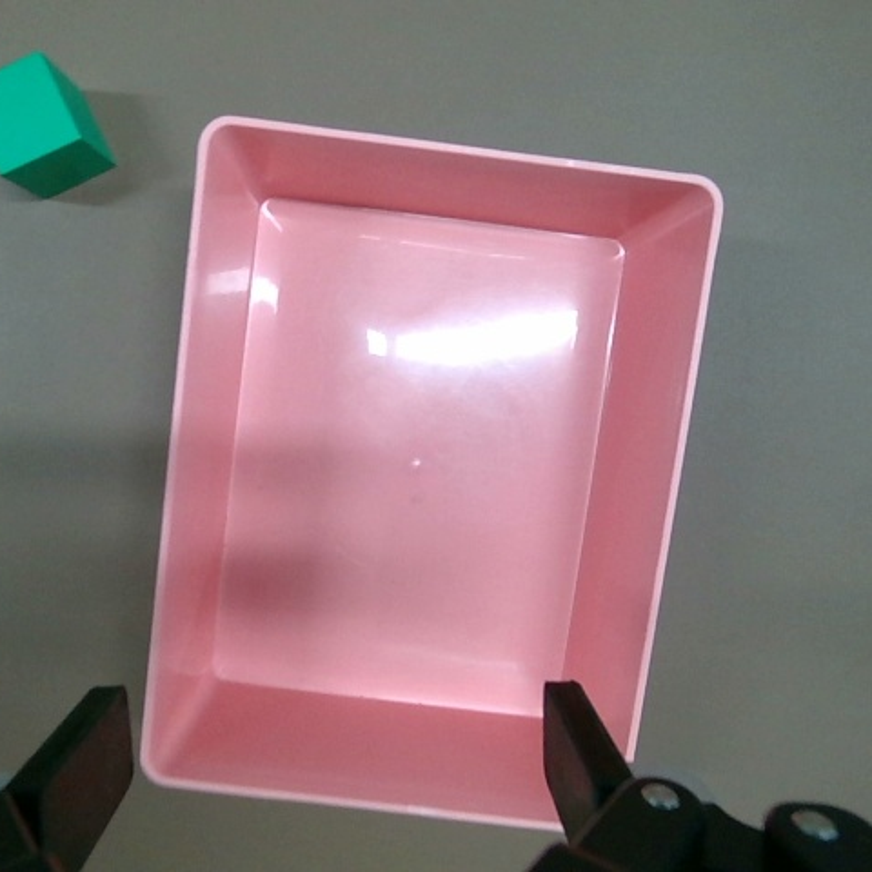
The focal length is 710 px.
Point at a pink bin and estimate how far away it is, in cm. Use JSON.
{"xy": [438, 362], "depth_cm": 42.2}
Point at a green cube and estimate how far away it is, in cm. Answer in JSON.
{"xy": [29, 117], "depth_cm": 36.2}
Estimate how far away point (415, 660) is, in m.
0.440
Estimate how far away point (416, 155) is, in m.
0.329
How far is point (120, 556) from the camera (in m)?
0.434
